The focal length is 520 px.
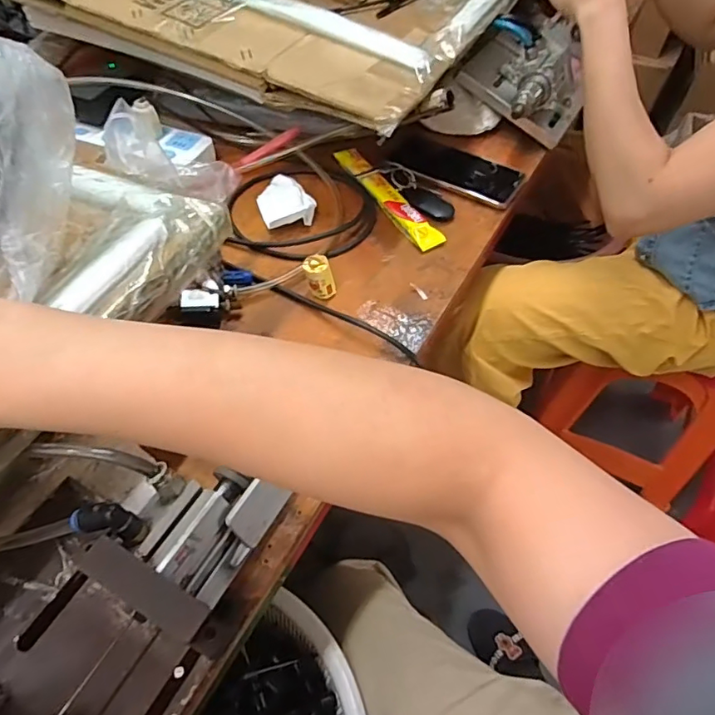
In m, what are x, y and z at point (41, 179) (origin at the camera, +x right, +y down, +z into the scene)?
(-0.186, -0.105, 0.307)

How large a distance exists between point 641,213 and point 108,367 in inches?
21.96

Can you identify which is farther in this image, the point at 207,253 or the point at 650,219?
the point at 650,219

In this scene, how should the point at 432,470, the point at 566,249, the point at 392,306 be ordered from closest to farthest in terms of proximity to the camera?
the point at 432,470, the point at 392,306, the point at 566,249

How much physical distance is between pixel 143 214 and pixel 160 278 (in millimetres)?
55

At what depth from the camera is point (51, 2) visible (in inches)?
24.37

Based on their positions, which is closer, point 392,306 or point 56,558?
point 56,558

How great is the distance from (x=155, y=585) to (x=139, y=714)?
94 mm

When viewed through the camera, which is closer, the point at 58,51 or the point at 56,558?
the point at 56,558

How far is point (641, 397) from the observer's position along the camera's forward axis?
1271mm

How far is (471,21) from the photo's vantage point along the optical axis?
0.595 m

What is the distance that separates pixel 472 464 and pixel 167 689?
0.815ft

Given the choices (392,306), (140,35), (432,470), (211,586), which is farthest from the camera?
(140,35)

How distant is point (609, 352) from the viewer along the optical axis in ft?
2.279

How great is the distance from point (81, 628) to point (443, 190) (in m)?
0.552

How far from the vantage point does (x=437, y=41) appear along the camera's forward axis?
22.88 inches

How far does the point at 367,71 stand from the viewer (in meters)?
0.540

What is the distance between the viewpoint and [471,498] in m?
0.198

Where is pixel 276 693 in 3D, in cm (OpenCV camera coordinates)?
(-7.2, 30.1, 46.6)

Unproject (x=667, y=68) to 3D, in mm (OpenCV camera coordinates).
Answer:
(1069, -997, 1797)

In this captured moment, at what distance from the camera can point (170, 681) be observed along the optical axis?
311 millimetres

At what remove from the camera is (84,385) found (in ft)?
0.648

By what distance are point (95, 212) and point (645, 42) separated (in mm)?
2043
